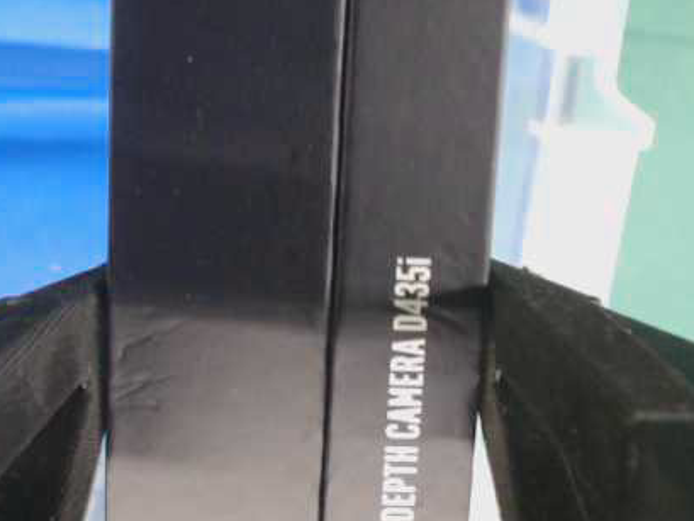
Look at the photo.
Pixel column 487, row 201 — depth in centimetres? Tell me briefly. Roughly 13.3 centimeters from the viewpoint.
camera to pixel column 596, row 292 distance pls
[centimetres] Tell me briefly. Pixel column 596, row 292 sits about 26.5 centimeters away.
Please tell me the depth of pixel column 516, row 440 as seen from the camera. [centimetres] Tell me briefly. Maybe 13.7 centimeters.
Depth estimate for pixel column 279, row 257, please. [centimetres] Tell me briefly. It's about 13.5 centimeters away.
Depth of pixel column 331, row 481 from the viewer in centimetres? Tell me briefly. Roughly 14.8 centimeters.
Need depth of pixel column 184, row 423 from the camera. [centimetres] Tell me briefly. Approximately 14.4 centimeters.
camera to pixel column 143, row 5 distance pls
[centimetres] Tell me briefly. 12.5 centimeters.
